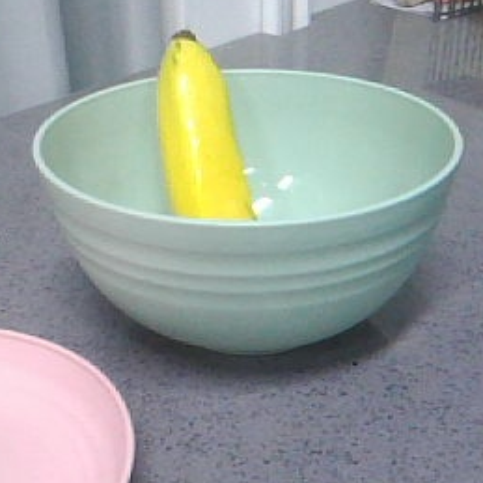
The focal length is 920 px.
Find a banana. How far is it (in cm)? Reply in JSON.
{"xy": [196, 135], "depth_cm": 46.0}
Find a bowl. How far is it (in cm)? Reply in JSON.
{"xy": [349, 159], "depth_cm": 49.9}
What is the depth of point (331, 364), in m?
0.441
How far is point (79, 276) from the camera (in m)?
0.505
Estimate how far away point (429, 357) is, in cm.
44.9
